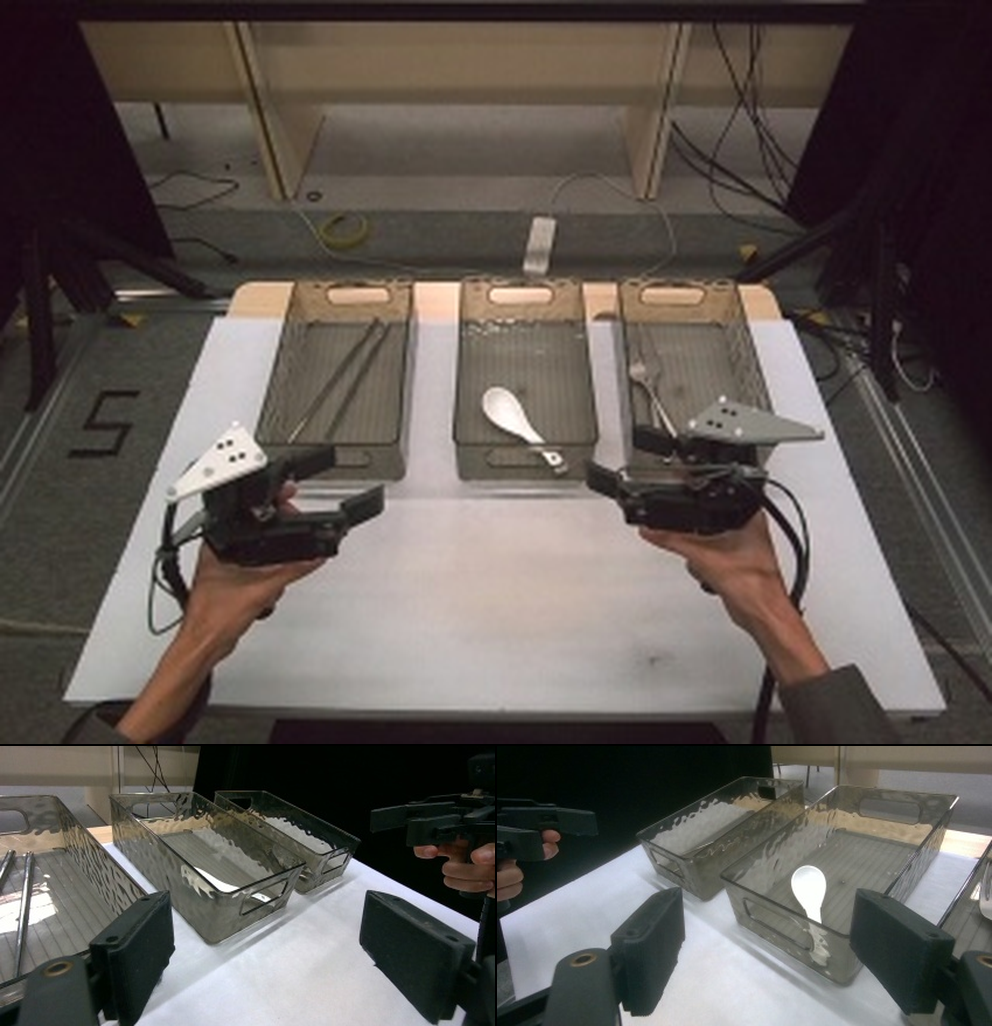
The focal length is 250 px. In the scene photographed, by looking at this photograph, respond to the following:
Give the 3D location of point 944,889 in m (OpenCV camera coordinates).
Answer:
(0.233, 0.005, 0.293)

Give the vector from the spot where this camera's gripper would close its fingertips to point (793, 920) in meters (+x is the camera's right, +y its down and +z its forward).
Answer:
(0.034, 0.023, 0.104)

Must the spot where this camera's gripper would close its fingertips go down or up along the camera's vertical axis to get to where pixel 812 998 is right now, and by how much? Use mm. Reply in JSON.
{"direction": "down", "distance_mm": 96}

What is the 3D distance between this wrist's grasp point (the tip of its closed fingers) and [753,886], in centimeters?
21.4

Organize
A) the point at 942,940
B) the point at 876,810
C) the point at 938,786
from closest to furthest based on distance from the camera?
the point at 942,940, the point at 876,810, the point at 938,786

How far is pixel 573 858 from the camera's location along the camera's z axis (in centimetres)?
73.8

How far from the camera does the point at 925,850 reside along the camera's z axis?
0.263 meters

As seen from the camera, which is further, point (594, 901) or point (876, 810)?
point (594, 901)

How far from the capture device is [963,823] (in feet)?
4.809

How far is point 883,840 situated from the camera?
1.256 feet

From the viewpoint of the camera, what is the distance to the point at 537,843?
0.653 ft

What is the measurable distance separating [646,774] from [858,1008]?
90.0 cm

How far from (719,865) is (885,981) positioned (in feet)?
0.963

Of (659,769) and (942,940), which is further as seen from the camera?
(659,769)

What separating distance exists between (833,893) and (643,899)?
0.926 feet

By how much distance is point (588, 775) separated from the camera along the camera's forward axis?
2.335 ft

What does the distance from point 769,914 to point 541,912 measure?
39.3 centimetres

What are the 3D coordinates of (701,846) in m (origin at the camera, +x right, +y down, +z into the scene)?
(-0.082, -0.078, 0.491)

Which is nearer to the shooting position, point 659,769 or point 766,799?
point 766,799

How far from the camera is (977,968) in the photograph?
0.057 metres

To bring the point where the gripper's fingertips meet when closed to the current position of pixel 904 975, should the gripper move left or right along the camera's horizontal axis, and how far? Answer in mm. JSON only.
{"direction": "right", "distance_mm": 36}

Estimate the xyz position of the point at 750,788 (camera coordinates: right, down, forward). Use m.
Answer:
(0.014, -0.204, 0.531)

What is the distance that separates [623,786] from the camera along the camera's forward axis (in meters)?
0.799

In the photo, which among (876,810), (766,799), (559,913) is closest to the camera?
(876,810)

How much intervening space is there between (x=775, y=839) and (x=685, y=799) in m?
0.784

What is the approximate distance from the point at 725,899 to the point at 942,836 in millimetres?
288

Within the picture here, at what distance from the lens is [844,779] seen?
1.500 metres
